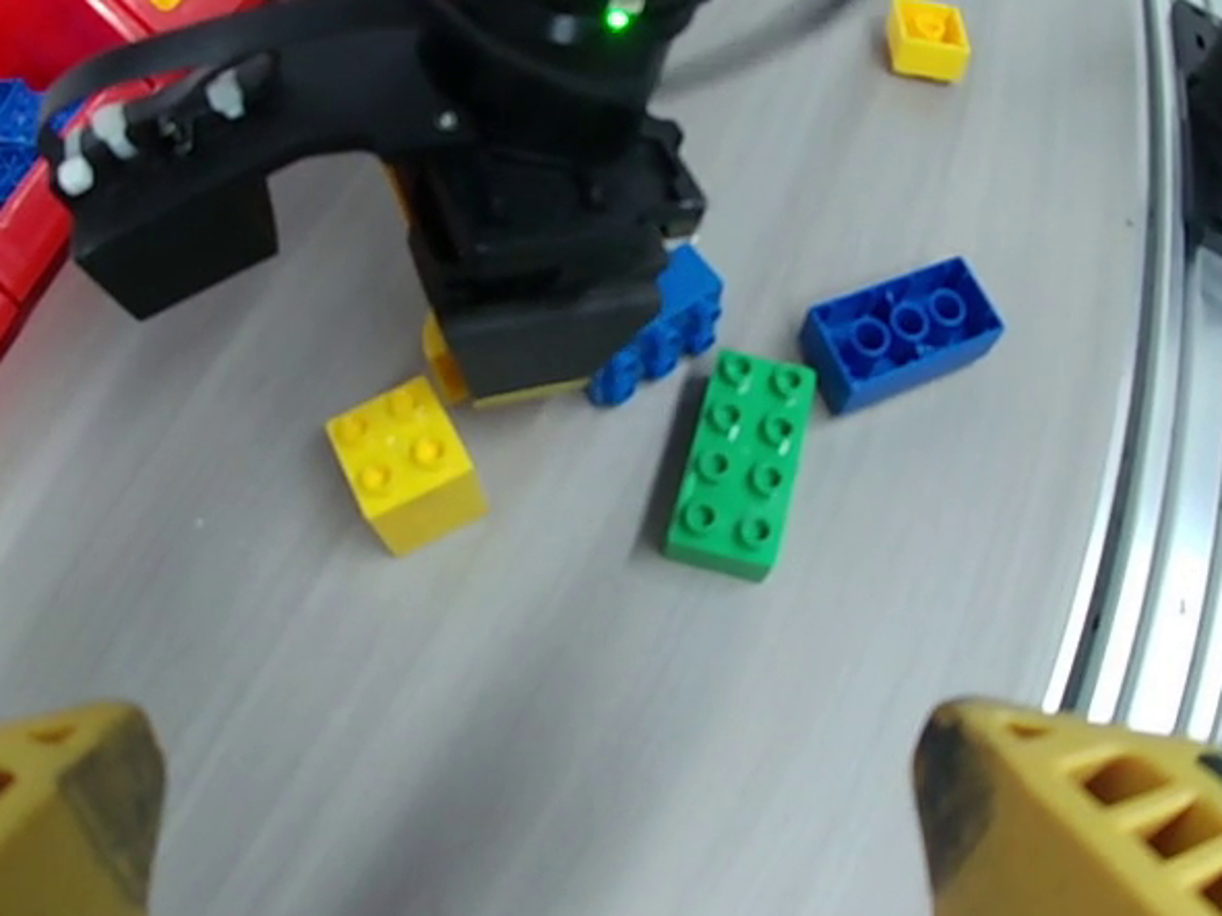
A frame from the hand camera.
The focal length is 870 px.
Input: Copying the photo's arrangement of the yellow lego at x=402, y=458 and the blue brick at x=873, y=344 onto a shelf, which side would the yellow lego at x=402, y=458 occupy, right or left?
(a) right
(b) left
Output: b
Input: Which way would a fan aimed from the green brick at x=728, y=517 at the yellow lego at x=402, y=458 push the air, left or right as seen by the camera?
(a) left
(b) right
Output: a
